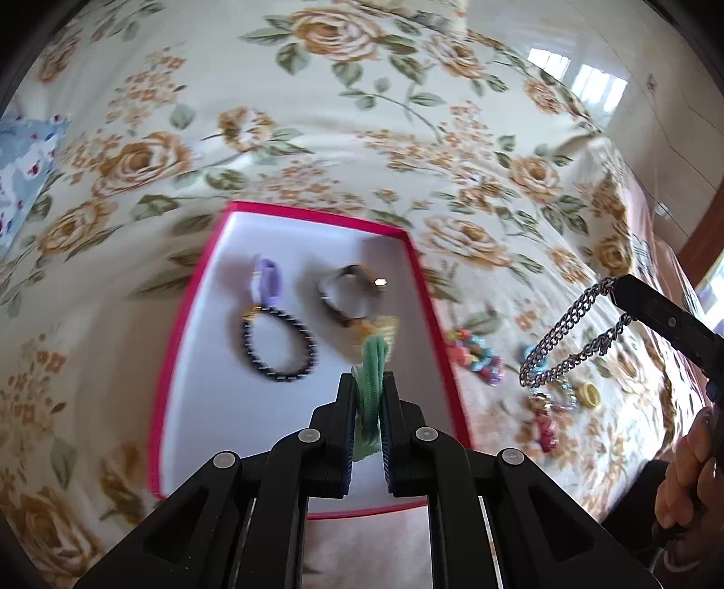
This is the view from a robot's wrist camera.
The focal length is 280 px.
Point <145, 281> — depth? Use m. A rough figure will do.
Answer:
0.20 m.
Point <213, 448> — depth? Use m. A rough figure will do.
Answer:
0.15 m.
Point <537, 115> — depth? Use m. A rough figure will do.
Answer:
0.48 m.
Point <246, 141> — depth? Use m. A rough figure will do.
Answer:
0.37 m.
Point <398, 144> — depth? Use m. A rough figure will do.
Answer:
0.47 m.
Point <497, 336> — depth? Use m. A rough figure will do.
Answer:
0.29 m.
